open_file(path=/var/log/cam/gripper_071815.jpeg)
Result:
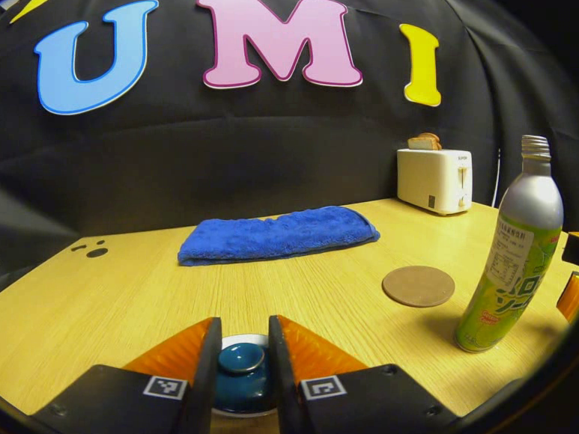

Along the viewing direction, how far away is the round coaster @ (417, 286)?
265 millimetres
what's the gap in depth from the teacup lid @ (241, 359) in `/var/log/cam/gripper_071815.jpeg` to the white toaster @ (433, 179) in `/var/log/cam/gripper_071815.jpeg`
393 millimetres
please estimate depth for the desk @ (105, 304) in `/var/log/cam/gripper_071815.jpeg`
237 millimetres
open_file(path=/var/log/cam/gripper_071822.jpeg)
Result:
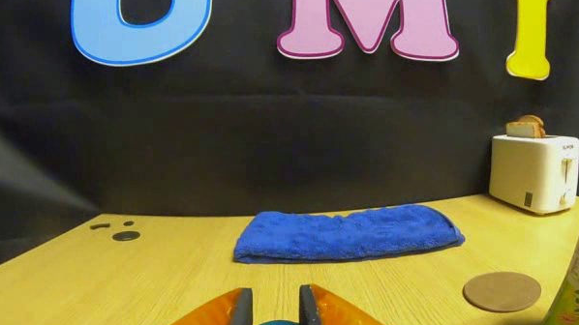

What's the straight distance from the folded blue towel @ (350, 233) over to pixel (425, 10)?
494 millimetres
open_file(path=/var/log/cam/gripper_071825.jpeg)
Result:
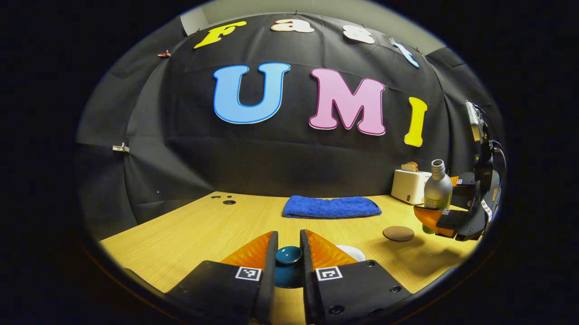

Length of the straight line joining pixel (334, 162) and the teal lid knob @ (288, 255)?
552 millimetres
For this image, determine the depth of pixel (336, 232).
347 millimetres
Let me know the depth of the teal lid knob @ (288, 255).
102 millimetres
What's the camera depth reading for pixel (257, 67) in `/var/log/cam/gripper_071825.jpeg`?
484 millimetres
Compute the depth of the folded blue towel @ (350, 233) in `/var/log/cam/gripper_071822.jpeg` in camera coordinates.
475 millimetres
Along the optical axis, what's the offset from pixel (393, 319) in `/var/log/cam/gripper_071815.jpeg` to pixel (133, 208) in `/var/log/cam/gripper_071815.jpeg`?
273 millimetres
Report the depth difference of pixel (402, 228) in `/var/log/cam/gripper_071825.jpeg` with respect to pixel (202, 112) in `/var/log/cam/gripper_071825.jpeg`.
-225 millimetres
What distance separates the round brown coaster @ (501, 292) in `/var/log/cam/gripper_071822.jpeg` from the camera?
266 millimetres
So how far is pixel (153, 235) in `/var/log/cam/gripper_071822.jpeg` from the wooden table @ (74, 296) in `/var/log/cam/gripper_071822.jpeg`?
267 millimetres
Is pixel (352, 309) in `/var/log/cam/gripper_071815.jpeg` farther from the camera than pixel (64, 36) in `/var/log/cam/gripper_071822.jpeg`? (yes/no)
no
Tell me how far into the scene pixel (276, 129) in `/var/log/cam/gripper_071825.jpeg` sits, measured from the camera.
563 millimetres
